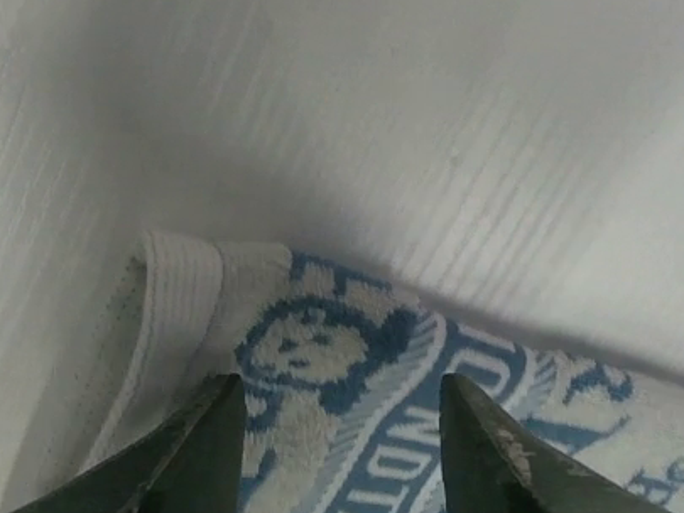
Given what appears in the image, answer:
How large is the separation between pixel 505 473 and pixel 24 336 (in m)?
0.098

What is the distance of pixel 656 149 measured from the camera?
16.9cm

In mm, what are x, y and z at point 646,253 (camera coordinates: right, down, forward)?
(76, -1, 182)

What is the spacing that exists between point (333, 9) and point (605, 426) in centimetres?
13.6

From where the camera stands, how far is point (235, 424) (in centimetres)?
13.4

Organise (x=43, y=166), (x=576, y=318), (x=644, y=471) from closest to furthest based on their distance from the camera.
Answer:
1. (x=43, y=166)
2. (x=576, y=318)
3. (x=644, y=471)

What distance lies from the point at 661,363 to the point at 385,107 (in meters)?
0.117

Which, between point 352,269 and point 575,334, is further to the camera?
point 575,334

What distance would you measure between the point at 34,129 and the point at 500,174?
0.305 ft

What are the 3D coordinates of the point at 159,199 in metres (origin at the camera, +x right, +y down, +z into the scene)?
(-0.034, -0.011, 0.138)

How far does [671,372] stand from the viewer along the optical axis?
0.206 meters

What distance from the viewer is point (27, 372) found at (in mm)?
145

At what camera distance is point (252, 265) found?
0.476ft

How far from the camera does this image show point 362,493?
0.178 metres

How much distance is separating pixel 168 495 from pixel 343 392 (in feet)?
0.263

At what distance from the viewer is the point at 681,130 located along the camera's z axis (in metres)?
0.169

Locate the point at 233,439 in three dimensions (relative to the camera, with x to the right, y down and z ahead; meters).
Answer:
(-0.020, 0.033, 0.131)

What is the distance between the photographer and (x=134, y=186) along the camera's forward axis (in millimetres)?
136

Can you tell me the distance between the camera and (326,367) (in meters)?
0.158

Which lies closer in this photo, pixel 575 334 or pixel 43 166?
pixel 43 166

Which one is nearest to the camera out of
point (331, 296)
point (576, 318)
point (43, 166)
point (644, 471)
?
point (43, 166)

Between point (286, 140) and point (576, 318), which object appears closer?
point (286, 140)

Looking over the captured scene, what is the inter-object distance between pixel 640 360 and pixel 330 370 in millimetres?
95
